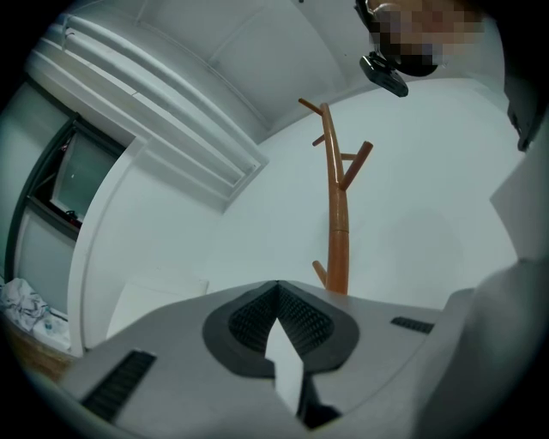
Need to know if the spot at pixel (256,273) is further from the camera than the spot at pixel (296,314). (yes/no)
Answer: yes
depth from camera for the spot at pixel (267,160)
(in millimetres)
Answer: 1035 millimetres, roughly.
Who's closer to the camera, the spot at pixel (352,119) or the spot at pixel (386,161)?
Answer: Looks like the spot at pixel (386,161).
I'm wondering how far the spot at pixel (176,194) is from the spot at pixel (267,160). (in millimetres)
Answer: Around 788 millimetres.
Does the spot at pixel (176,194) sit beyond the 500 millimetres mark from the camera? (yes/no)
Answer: yes
